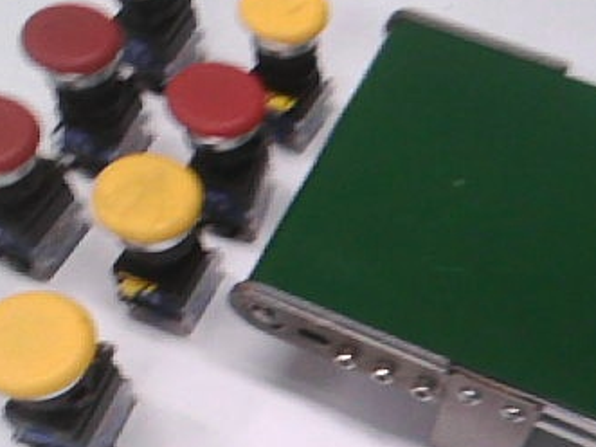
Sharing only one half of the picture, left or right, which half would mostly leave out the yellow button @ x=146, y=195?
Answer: right
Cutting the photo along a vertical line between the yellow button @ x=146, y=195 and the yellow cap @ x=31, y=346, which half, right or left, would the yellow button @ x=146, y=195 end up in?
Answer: right
